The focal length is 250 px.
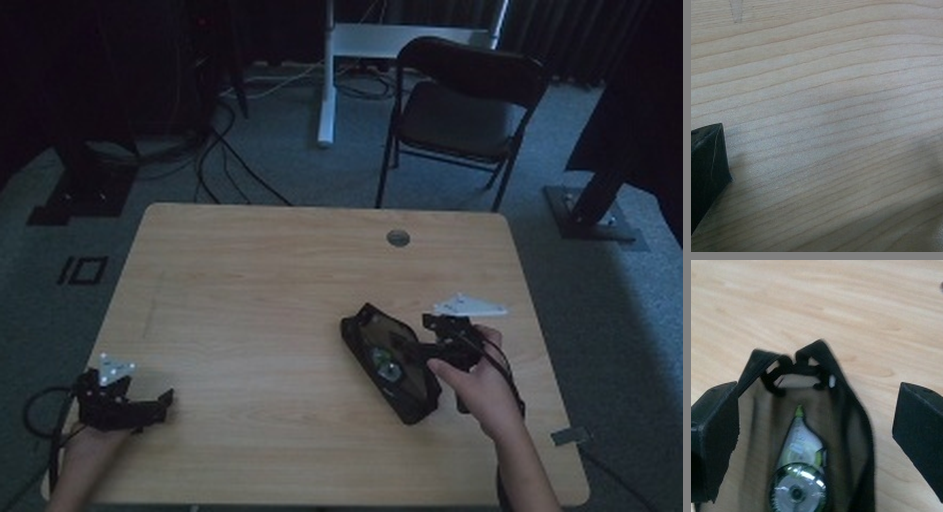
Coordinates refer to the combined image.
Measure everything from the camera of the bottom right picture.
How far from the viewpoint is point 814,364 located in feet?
0.746

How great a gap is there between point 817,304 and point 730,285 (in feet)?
0.496

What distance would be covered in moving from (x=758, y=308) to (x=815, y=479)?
248 mm

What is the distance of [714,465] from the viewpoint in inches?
2.86

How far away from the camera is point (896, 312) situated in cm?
31.2

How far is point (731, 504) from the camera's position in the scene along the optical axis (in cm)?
19.3

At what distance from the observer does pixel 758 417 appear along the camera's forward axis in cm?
23.8

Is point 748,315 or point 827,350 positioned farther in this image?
point 748,315

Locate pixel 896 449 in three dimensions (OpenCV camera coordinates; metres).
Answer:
(0.065, 0.052, 0.212)

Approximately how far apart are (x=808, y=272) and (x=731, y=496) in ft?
1.076

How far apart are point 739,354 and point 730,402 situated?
21.5 cm

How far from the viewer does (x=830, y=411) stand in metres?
0.237

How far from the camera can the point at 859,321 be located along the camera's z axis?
1.008ft

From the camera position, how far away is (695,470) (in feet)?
0.218

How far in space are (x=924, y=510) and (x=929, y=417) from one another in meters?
0.133

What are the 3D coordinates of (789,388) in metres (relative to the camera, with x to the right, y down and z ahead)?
(-0.029, 0.002, 0.256)

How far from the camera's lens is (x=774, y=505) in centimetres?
18.1

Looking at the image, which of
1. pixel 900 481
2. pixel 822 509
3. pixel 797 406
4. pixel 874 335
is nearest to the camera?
pixel 822 509

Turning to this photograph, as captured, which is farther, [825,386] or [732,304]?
[732,304]

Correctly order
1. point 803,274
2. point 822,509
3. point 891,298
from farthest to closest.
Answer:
point 803,274 → point 891,298 → point 822,509

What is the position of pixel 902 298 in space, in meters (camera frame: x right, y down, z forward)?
(0.106, -0.110, 0.326)

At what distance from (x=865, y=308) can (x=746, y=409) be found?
19.2 cm

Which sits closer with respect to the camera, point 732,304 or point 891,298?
point 891,298
